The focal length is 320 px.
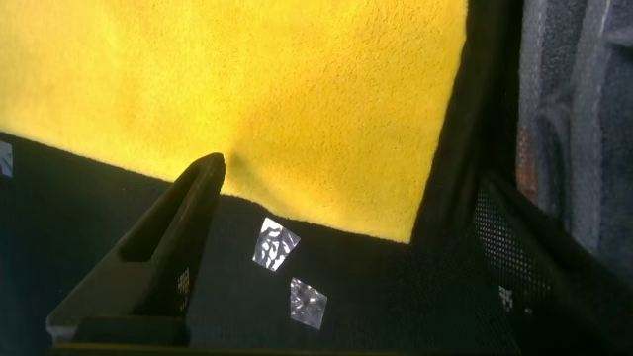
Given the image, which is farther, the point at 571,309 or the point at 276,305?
the point at 276,305

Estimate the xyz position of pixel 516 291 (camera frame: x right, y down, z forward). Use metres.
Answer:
(0.055, 0.030, 0.086)

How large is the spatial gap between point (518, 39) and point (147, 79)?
152 millimetres

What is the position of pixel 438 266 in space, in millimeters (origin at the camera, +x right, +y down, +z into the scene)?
(55, 38, 141)

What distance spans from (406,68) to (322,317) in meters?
0.129

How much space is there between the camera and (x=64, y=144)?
6.88 inches

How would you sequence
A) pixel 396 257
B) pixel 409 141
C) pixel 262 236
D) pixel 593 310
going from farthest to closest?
pixel 262 236, pixel 396 257, pixel 409 141, pixel 593 310

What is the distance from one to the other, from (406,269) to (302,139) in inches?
2.98

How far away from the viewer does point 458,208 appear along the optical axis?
0.123 m

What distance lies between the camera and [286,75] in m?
0.127

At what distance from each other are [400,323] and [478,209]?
0.077 meters

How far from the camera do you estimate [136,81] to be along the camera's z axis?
151mm

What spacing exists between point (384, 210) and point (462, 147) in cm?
3.7

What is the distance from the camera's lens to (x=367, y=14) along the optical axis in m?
0.111

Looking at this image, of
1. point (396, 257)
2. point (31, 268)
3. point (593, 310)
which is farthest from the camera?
point (31, 268)

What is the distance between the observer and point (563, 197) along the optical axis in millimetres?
96

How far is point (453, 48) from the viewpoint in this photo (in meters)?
0.107

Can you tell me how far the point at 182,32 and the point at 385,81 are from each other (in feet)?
0.294

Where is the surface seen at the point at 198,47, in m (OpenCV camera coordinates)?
(-0.050, -0.057, 0.137)

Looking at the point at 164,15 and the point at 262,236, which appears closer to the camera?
the point at 164,15

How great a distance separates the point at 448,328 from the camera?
0.148m

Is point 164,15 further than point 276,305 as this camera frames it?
No

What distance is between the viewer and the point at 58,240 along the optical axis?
0.226 meters
